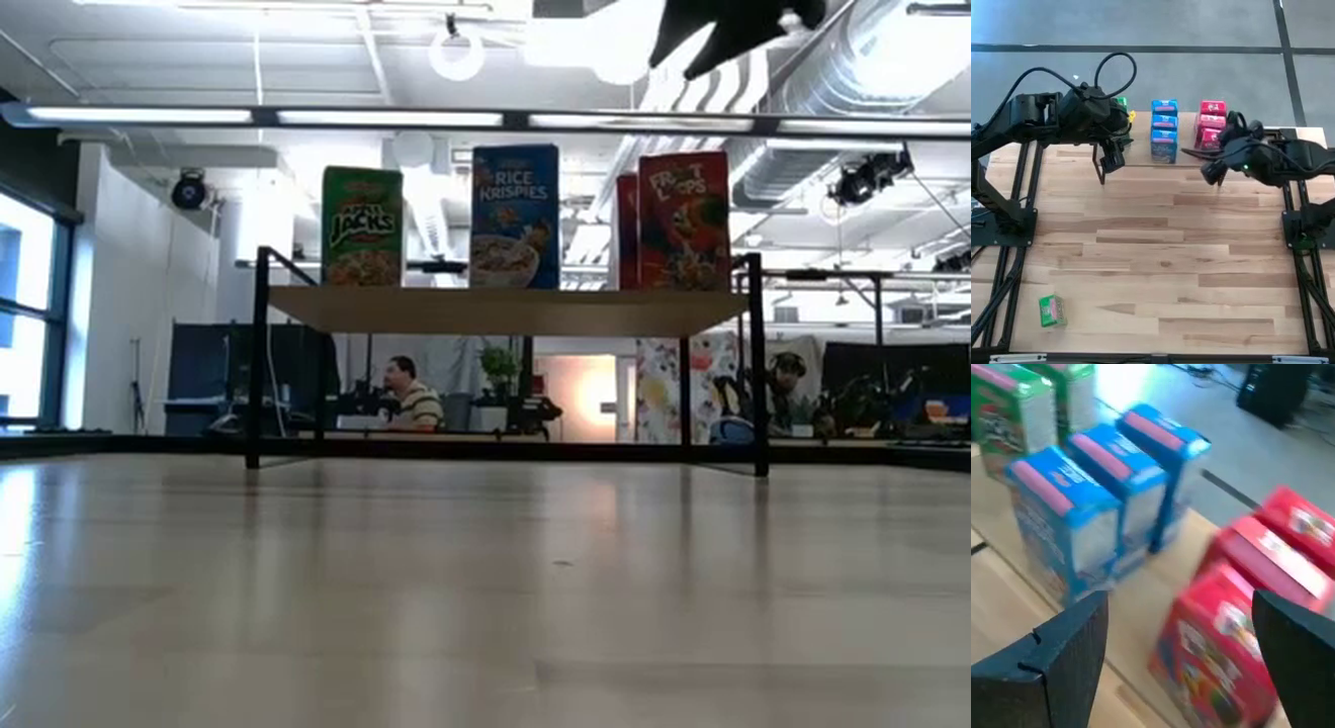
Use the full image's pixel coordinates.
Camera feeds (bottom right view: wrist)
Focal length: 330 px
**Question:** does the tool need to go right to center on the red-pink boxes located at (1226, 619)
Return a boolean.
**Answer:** True

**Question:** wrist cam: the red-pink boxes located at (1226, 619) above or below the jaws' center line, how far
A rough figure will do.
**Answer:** It's 4 cm down.

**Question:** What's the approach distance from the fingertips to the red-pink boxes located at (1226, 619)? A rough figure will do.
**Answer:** About 5 cm.

